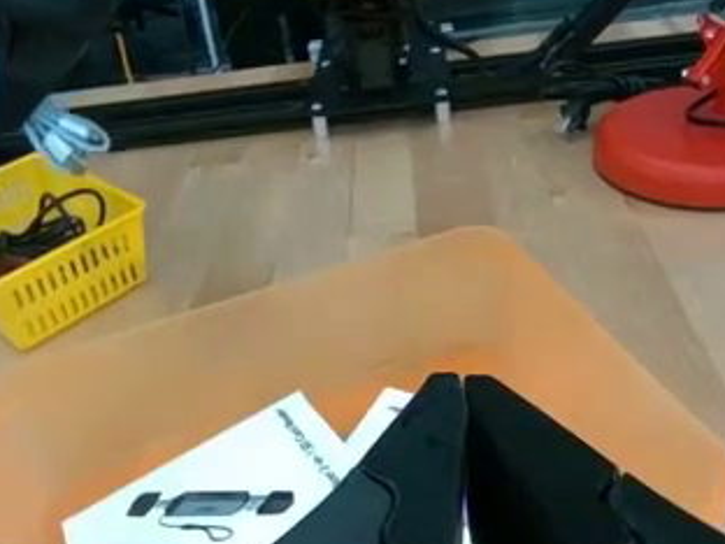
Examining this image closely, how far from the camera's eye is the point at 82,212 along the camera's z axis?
511 millimetres

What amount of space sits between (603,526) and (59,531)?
1.079 feet

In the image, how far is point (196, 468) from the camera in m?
0.333

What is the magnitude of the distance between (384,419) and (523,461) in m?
0.278

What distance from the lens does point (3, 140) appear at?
0.703m

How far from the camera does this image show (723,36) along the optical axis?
497mm

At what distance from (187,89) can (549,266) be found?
0.480 metres

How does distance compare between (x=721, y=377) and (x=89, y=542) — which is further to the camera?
(x=721, y=377)

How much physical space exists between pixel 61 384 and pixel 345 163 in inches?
12.51

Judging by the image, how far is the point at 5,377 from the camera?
0.344 m

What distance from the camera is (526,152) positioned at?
0.587 meters

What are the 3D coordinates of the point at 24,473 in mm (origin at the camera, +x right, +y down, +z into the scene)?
(-162, 97, 361)

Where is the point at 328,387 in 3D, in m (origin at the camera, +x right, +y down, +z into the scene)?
(-0.017, 0.059, 0.384)

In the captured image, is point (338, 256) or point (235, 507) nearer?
point (235, 507)

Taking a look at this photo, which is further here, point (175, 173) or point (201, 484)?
point (175, 173)

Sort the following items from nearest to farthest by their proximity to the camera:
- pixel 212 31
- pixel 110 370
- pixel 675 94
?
pixel 110 370
pixel 675 94
pixel 212 31

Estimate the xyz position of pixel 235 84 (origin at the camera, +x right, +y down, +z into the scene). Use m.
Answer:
(-0.132, -0.194, 0.785)

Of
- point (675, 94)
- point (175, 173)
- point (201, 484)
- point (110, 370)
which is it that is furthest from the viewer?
point (175, 173)

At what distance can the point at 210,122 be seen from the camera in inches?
26.91

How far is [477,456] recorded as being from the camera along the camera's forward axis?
0.088m

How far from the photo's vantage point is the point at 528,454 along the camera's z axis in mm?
78

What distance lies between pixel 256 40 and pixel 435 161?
1.611ft

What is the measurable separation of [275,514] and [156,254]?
27.7cm
